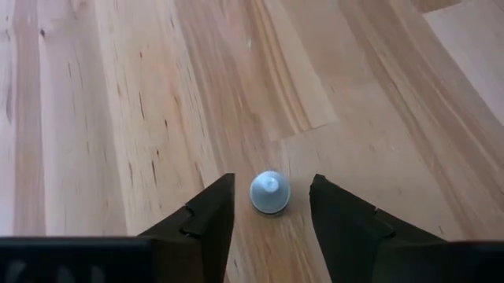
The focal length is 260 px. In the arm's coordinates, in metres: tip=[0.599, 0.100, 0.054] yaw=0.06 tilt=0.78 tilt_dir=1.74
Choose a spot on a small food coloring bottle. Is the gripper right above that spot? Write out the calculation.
Small food coloring bottle: pixel (269, 192)
Spot straight below the gripper: (277, 187)
Gap right in the picture ≈ -0.003 m
Gap up in the picture ≈ -0.005 m
Picture right, in the arm's axes = (cos(yaw), sin(yaw)) = (cos(0.06), sin(0.06)) = (0.998, 0.060)
Picture up, in the arm's axes = (-sin(yaw), cos(yaw)) = (-0.060, 0.998)
Move = gap right × picture right + gap up × picture up = -0.003 × (0.998, 0.060) + (-0.005) × (-0.060, 0.998) = (-0.003, -0.005) m
Goal = tip + move = (0.599, 0.100) + (-0.003, -0.005) = (0.596, 0.095) m
Length of the move = √((-0.003)² + (-0.005)²) = 0.006 m
Lined up (within 0.02 m)? 0.006 < 0.02, so yes
